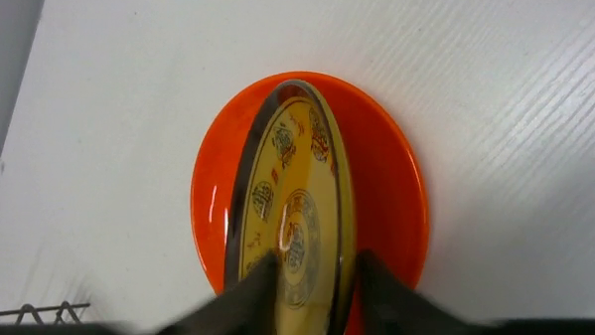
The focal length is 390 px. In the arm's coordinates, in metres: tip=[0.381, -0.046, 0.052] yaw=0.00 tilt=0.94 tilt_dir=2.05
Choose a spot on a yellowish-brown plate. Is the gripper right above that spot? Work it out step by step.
Yellowish-brown plate: at (293, 244)
Going straight down, the gripper lands at: (317, 257)
Offset right in the image ≈ -0.015 m
Offset up in the image ≈ 0.004 m
Image right, in the arm's axes = (cos(yaw), sin(yaw)) = (cos(0.00), sin(0.00)) = (1.000, 0.000)
Image up, in the arm's axes = (-sin(yaw), cos(yaw)) = (0.000, 1.000)
Move = offset right × image right + offset up × image up = -0.015 × (1.000, 0.000) + 0.004 × (0.000, 1.000) = (-0.015, 0.004) m
Goal = tip + move = (0.381, -0.046) + (-0.015, 0.004) = (0.366, -0.042) m
Length of the move = √((-0.015)² + 0.004²) = 0.016 m
Lined up (within 0.02 m)? 0.016 < 0.02, so yes
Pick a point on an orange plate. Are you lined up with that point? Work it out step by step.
Orange plate: at (397, 184)
Going straight down, the gripper lands at: (317, 257)
Offset right in the image ≈ 0.013 m
Offset up in the image ≈ 0.027 m
Image right, in the arm's axes = (cos(yaw), sin(yaw)) = (cos(0.00), sin(0.00)) = (1.000, 0.000)
Image up, in the arm's axes = (-sin(yaw), cos(yaw)) = (0.000, 1.000)
Move = offset right × image right + offset up × image up = 0.013 × (1.000, 0.000) + 0.027 × (0.000, 1.000) = (0.013, 0.027) m
Goal = tip + move = (0.381, -0.046) + (0.013, 0.027) = (0.394, -0.019) m
Length of the move = √(0.013² + 0.027²) = 0.030 m
Lined up (within 0.02 m)? 0.030 ≥ 0.02, so no
